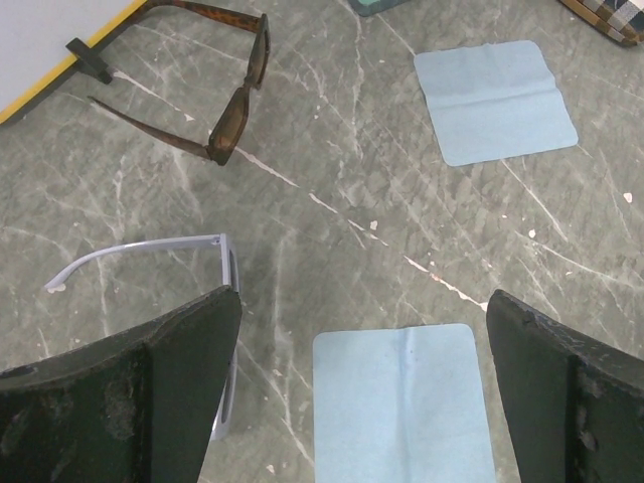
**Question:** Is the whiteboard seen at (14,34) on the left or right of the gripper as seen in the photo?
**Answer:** To line up with the whiteboard seen at (14,34), the gripper must shift left.

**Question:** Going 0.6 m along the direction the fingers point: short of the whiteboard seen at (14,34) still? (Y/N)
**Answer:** N.

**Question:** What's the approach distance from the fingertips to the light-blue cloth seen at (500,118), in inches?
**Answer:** To be level with the light-blue cloth seen at (500,118), the gripper must still advance 11.2 in.

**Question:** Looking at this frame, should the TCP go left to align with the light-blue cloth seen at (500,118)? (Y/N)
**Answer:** N.

